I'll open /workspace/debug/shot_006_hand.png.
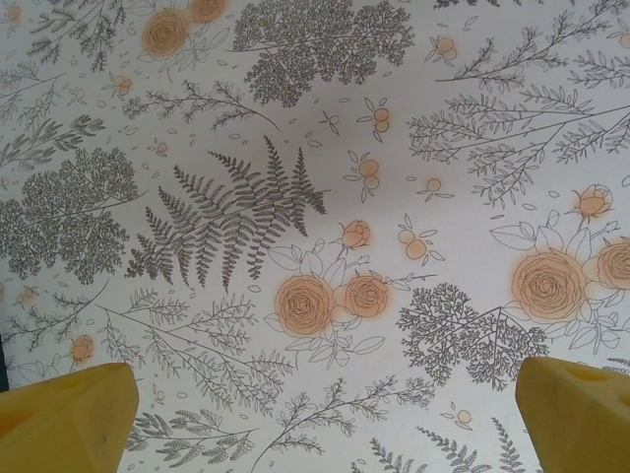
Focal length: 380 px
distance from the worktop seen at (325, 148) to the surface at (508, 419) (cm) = 20.0
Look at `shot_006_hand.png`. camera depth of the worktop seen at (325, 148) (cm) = 26.1
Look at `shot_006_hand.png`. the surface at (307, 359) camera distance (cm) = 24.8
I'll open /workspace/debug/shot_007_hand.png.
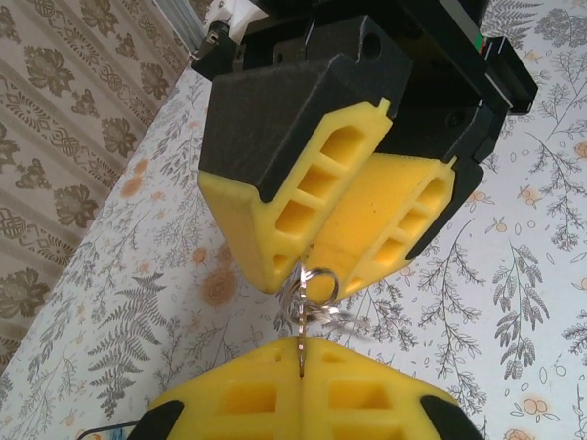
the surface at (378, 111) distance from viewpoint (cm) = 9.2
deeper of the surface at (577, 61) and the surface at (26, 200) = surface at (26, 200)
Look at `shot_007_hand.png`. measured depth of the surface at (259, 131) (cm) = 9.4
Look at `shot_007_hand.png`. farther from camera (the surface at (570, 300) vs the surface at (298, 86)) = surface at (570, 300)
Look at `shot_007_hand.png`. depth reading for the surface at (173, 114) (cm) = 65.0
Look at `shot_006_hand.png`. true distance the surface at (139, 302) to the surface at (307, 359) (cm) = 13.2
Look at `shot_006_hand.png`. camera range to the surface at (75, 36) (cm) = 32.1
